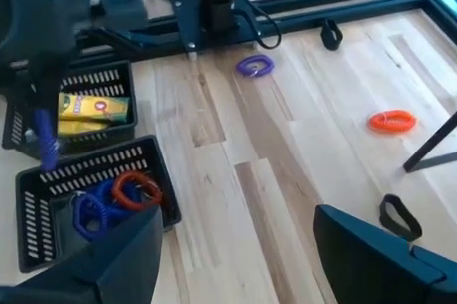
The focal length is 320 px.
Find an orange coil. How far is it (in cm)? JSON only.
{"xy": [394, 121], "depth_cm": 43.4}
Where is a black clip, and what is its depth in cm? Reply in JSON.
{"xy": [330, 33], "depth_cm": 51.3}
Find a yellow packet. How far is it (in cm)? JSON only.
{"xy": [82, 107], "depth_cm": 42.1}
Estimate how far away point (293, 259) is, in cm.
34.9
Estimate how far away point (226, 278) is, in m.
0.341
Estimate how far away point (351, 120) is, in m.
0.444
